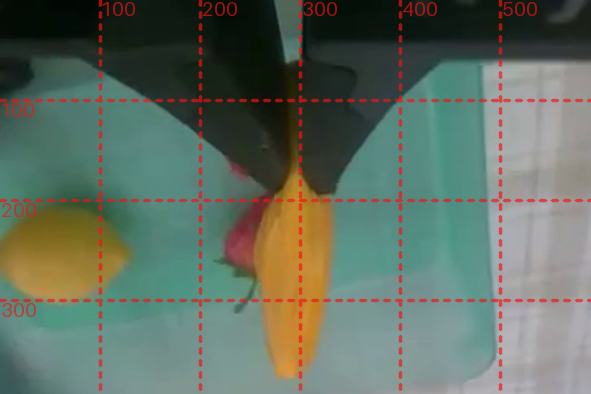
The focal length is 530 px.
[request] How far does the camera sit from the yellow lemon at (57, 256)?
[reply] 225mm
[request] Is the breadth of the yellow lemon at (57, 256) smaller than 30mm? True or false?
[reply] false
